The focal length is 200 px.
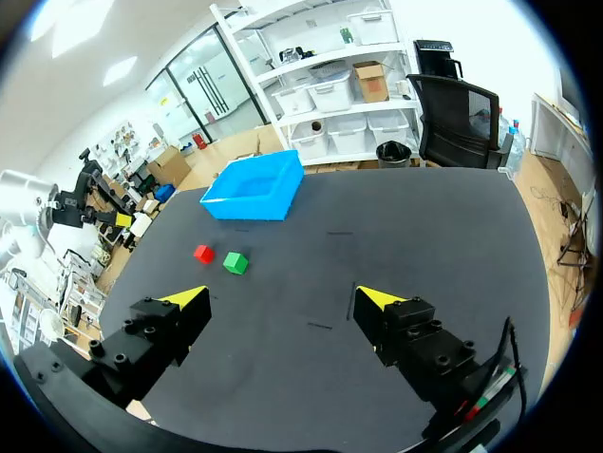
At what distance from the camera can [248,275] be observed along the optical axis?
35.2 cm

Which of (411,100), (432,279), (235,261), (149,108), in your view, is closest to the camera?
(432,279)

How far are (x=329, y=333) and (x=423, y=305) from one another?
203 millimetres

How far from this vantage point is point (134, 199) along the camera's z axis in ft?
9.04

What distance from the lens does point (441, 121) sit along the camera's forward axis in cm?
69.6

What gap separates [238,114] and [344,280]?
387.2cm

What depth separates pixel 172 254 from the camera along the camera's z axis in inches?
18.76

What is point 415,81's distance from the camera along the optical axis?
628mm

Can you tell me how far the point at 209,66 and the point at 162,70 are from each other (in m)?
1.32

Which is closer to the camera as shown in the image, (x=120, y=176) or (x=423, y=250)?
(x=423, y=250)

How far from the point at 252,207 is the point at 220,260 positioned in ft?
0.44

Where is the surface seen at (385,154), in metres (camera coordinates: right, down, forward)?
(0.595, -0.503, 1.269)

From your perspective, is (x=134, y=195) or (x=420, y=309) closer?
(x=420, y=309)

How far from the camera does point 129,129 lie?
9.685 ft

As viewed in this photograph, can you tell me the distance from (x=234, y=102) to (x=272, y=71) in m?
2.53

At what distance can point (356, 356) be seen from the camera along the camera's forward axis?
208mm

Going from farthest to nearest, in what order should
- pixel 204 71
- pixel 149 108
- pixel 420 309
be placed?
pixel 149 108, pixel 204 71, pixel 420 309

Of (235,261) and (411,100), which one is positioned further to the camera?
(411,100)

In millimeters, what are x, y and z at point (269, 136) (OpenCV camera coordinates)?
(-454, -1296, 2658)

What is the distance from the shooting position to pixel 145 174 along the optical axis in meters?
3.15

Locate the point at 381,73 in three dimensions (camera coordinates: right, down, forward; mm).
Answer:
(508, -929, 896)

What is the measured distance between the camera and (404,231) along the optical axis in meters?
0.30

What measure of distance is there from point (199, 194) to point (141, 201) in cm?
328.5
